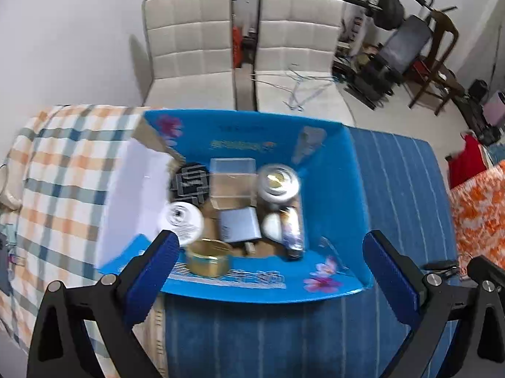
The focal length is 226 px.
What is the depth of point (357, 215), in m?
0.285
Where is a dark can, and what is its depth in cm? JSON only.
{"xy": [292, 231], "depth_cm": 32.5}
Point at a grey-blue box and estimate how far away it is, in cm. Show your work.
Pixel: (239, 225)
Edge pixels: (218, 228), (258, 223)
Size in pixels = √((258 - 218)² + (228 - 223)²) = 40 px
Physical size ≈ 6.1 cm
Distance from the camera = focal length × physical size / size in pixels = 226 × 6.1 / 40 = 34.5 cm
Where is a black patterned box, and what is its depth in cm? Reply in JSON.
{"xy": [191, 182], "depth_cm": 35.3}
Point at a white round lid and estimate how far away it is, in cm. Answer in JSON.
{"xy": [180, 220], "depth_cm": 30.8}
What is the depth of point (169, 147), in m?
0.363
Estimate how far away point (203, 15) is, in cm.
76.0
